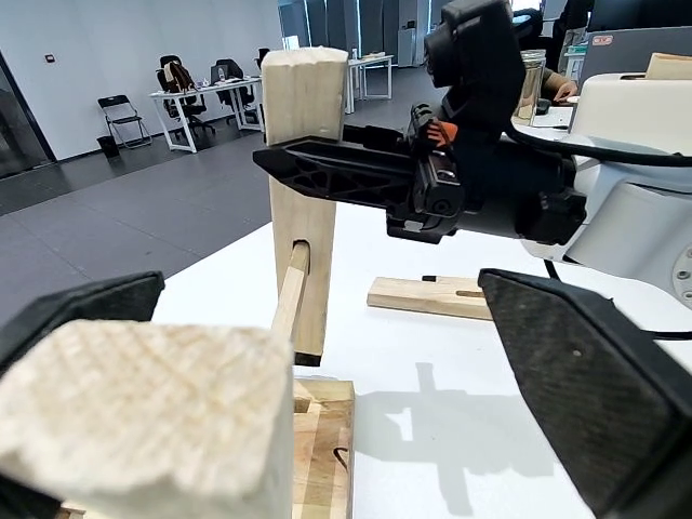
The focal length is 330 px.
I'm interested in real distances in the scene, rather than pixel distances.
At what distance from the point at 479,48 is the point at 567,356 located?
12.5 centimetres

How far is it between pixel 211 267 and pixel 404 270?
1.037ft

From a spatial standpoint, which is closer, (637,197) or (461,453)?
(637,197)

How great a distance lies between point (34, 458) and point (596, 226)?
0.655 feet

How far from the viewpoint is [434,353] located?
1.116 feet

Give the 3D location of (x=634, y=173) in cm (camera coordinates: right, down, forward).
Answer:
(12.7, -4.3, 14.2)

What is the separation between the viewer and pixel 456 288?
1.341ft

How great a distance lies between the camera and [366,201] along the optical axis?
16.6 centimetres

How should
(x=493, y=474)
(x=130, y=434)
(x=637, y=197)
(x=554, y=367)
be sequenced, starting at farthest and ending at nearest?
(x=493, y=474), (x=637, y=197), (x=554, y=367), (x=130, y=434)

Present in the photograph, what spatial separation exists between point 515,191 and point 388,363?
22.4cm

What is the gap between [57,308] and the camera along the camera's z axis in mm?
59

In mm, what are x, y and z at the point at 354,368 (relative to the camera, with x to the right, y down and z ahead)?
(12, 98, 333)

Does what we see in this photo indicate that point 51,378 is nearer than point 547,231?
Yes

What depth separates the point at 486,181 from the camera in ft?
0.512

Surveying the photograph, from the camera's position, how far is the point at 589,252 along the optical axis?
0.532 feet

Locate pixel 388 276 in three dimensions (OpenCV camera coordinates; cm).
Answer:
(6.5, 0.6, 46.4)

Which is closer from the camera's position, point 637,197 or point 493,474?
point 637,197

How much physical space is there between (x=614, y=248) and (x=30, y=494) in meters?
0.212

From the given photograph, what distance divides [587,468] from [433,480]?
0.718 feet

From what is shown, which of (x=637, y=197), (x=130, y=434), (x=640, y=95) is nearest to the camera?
(x=130, y=434)

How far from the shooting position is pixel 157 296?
0.298ft

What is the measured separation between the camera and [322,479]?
239mm

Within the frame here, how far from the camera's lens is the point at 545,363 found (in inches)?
2.67
